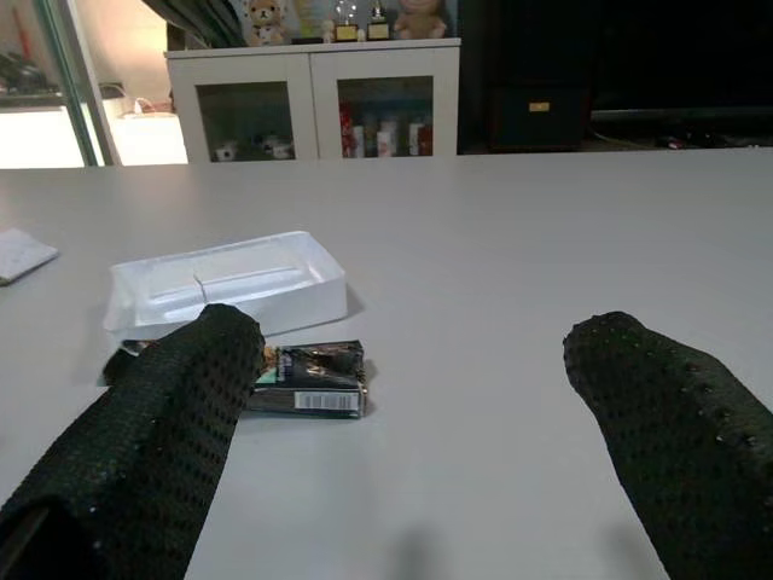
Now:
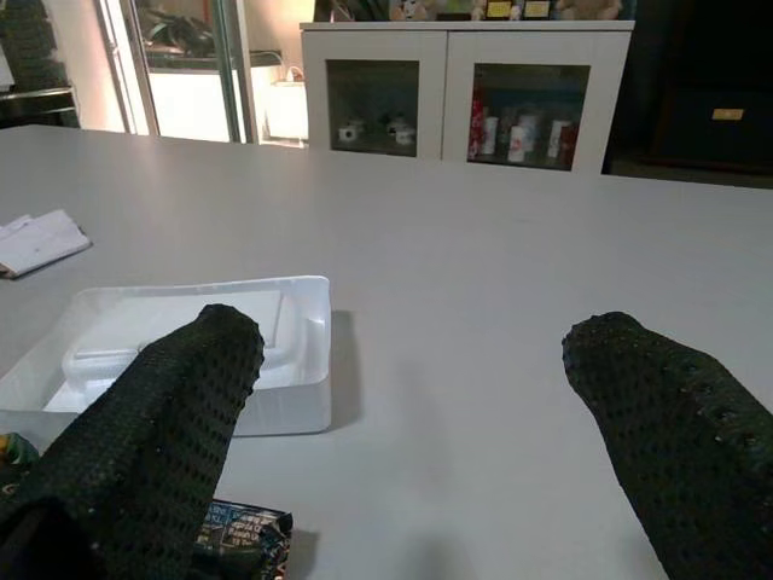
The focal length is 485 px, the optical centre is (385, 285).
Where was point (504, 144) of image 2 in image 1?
[372, 149]
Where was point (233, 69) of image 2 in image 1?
[82, 103]
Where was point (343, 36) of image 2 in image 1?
[210, 62]
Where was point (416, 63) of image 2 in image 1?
[283, 83]
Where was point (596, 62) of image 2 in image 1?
[436, 72]
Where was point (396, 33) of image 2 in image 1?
[261, 57]
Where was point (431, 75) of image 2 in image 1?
[298, 93]
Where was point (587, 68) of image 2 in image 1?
[430, 78]
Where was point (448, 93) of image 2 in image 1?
[316, 108]
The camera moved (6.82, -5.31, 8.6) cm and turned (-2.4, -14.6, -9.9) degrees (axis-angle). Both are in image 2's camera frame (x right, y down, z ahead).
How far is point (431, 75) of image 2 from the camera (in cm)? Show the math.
Same point in image 1: (298, 93)
Lens distortion: small
Without the rotation = (298, 93) rotated by (2.4, 14.6, 9.9) degrees = (458, 68)
Shift in x = 458 - 431 = 27 px
Pixels from centre = 458 - 385 = 73 px
Depth = (focal length · move right - pixels from centre · move ahead) / shift = (485 · 6.82 - 73 · 8.6) / 27 = (3307.7 - 627.8) / 27 = 2679.9 / 27 = 99.3 cm
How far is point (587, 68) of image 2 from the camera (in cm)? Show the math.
Same point in image 1: (430, 78)
Lens distortion: small
Without the rotation = (430, 78) rotated by (2.4, 14.6, 9.9) degrees = (603, 61)
Shift in x = 603 - 587 = 16 px
Pixels from centre = 603 - 385 = 218 px
Depth = (focal length · move right - pixels from centre · move ahead) / shift = (485 · 6.82 - 218 · 8.6) / 16 = (3307.7 - 1874.8) / 16 = 1432.9 / 16 = 89.6 cm
